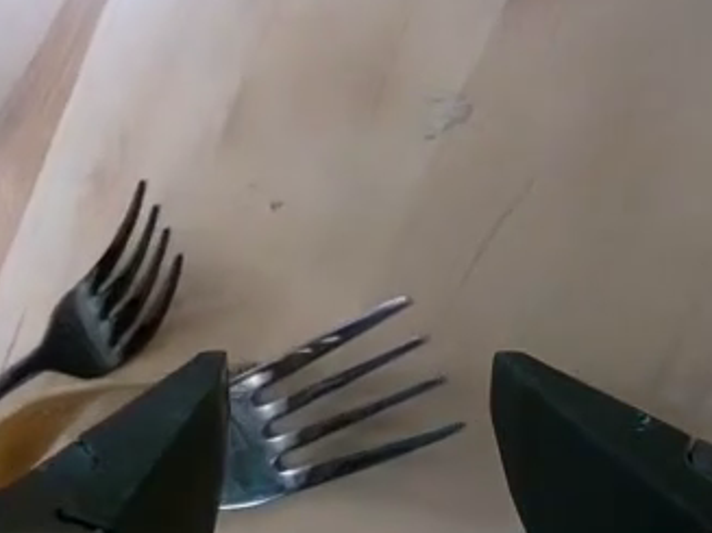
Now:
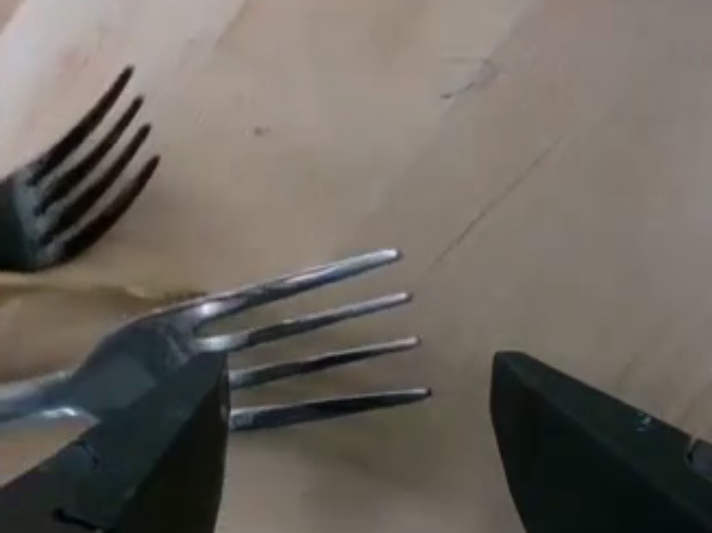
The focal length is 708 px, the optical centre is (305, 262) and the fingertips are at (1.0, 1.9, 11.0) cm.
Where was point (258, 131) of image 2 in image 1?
[273, 206]
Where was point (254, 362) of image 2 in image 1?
[304, 421]
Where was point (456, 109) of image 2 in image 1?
[442, 148]
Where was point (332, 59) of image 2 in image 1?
[322, 126]
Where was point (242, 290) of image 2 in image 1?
[283, 356]
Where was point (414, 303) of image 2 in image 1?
[435, 340]
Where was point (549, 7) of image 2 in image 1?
[511, 30]
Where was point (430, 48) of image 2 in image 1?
[407, 96]
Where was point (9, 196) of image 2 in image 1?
[73, 310]
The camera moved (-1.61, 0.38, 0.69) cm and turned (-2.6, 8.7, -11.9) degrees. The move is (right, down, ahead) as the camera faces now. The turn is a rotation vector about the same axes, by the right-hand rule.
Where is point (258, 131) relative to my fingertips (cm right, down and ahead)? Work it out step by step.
Match in image 1: (273, 206)
Lens distortion: small
Corrected for the turn = (273, 206) rotated by (2.6, -8.7, 11.9) degrees = (180, 156)
Disparity in x = 180 - 258 = -78 px
Pixels from centre = 180 - 305 = -125 px
Depth = (focal length * move right - pixels from centre * move ahead) / disparity = (708 * (-1.61) - (-125) * 0.69) / (-78) = (-1139.88 - (-86.25)) / (-78) = -1053.63 / (-78) = 13.5 cm
Right of the camera = (x - centre x) * depth / focal length = (258 - 305) * 13.5 / 708 = -0.9 cm
Down from the camera = (y - centre y) * depth / focal length = (131 - 262) * 13.5 / 708 = -2.5 cm
From the fingertips = (right, down, depth) - fingertips = (-0.9, -2.5, 13.5) - (1.0, 1.9, 11.0) = (-1.9, -4.4, 2.5) cm
Between the fingers? no
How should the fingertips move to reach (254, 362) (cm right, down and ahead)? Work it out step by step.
Match in image 1: (304, 421)
Lens distortion: small
Corrected for the turn = (304, 421) rotated by (2.6, -8.7, 11.9) degrees = (167, 375)
Disparity in x = 167 - 254 = -87 px
Pixels from centre = 167 - 305 = -138 px
Depth = (focal length * move right - pixels from centre * move ahead) / disparity = (708 * (-1.61) - (-138) * 0.69) / (-87) = (-1139.88 - (-95.22)) / (-87) = -1044.66 / (-87) = 12.0 cm
Right of the camera = (x - centre x) * depth / focal length = (254 - 305) * 12.0 / 708 = -0.9 cm
Down from the camera = (y - centre y) * depth / focal length = (362 - 262) * 12.0 / 708 = 1.7 cm
From the fingertips = (right, down, depth) - fingertips = (-0.9, 1.7, 12.0) - (1.0, 1.9, 11.0) = (-1.9, -0.2, 1.0) cm
Between the fingers? maybe
